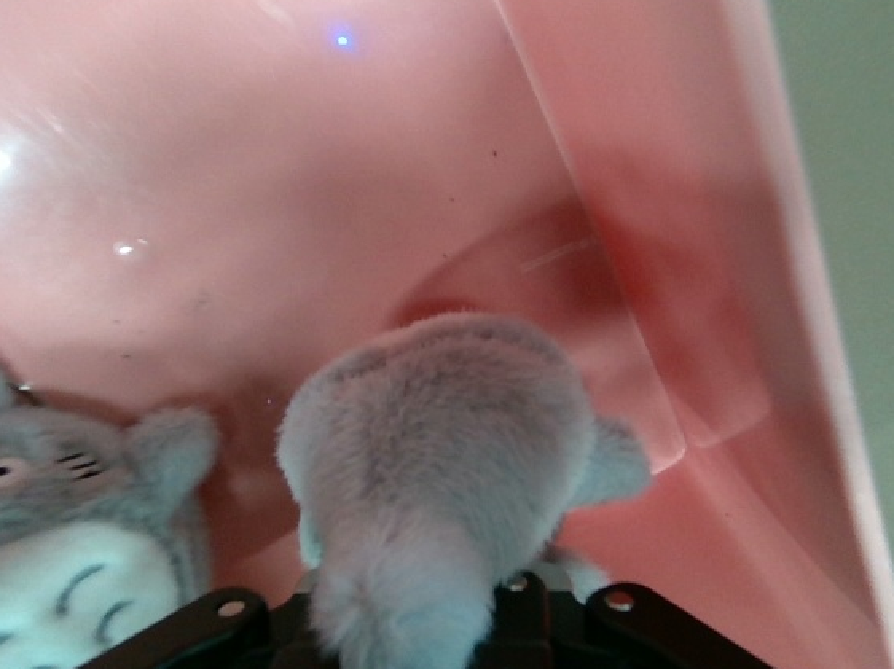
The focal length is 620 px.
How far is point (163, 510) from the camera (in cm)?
16.1
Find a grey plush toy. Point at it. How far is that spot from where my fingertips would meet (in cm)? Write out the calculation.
Where the fingertips would meet: at (442, 534), depth ≈ 16.4 cm
Grey plush toy: at (439, 451), depth ≈ 12.3 cm
Ahead = object depth - fingertip depth = 12.3 - 16.4 = -4.1 cm
Right of the fingertips ≈ 0.2 cm
Down from the fingertips ≈ -3.1 cm
Straight-line distance = √(ahead² + right² + down²) = √((-4.1)² + 0.2² + (-3.1)²) = 5.1 cm
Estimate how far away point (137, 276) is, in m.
0.161
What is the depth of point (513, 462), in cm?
12.6
